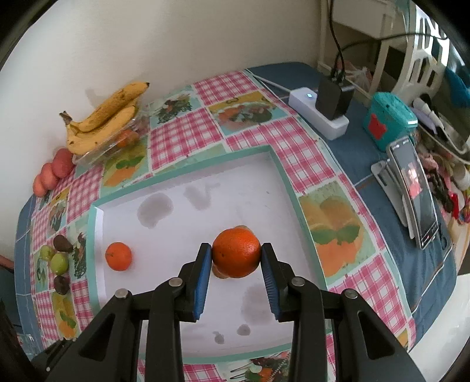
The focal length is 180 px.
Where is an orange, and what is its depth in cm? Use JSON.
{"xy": [236, 253], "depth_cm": 10.6}
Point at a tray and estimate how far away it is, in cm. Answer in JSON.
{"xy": [188, 338], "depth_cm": 16.3}
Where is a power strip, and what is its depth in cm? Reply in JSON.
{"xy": [320, 115], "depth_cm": 24.1}
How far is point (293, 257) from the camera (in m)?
0.188
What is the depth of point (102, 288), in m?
0.193
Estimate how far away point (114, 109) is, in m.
0.262
